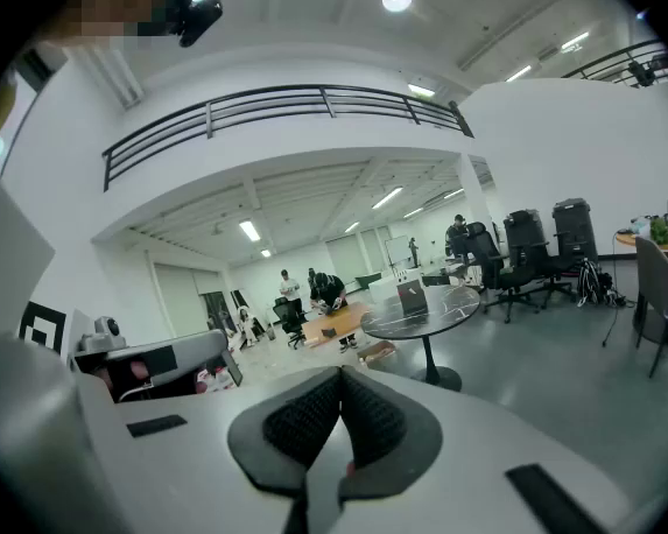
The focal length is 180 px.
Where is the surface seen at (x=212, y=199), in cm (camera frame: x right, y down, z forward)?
(-175.0, -98.7, 222.0)

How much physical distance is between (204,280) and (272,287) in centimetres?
198.0

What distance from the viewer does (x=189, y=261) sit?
3.42 metres

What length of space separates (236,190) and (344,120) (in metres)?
1.72

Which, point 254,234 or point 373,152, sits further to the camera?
point 254,234

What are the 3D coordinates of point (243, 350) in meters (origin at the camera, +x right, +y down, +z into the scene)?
(-2.660, 2.377, 4.490)

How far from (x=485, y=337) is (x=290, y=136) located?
299.0 centimetres

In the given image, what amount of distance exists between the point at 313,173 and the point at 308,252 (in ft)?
10.34

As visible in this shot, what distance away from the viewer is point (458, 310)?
799 millimetres

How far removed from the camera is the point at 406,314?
1.03 meters

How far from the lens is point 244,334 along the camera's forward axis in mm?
5086

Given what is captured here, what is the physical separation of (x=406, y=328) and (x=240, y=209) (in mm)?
3101

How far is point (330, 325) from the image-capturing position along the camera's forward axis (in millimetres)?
2142

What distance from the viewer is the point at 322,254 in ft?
18.52

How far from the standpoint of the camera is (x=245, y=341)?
16.589 feet

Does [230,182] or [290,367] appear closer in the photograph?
[230,182]

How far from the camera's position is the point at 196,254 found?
3.79 meters

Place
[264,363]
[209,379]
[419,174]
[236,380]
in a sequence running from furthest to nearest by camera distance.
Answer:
[419,174] → [264,363] → [236,380] → [209,379]

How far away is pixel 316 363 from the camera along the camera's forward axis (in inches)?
108.96

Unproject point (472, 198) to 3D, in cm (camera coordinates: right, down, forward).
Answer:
(248.1, -127.6, 258.8)

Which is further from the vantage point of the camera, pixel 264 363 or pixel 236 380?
pixel 264 363

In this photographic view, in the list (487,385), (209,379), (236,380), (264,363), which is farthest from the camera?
(264,363)

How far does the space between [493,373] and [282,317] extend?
3864mm
